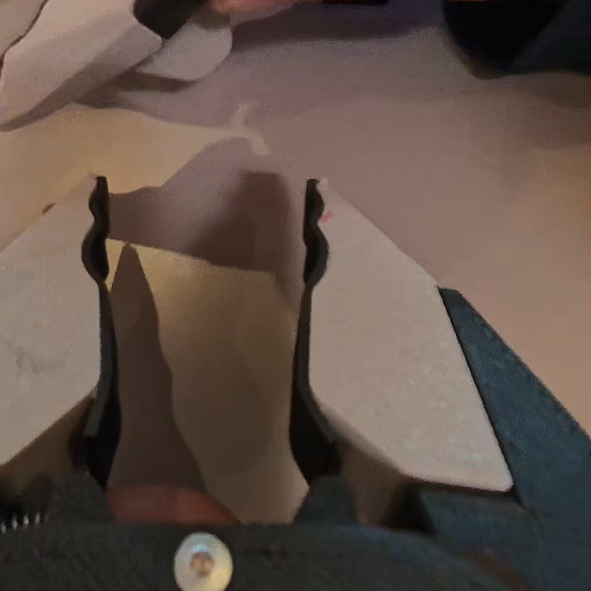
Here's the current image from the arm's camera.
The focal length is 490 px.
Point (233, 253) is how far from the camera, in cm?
17.0cm
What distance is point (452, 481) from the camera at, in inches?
2.8in
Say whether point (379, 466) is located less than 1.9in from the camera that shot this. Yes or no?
no
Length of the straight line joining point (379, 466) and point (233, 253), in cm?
11.2cm
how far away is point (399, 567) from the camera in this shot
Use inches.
2.2in
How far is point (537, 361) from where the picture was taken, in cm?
17.9cm
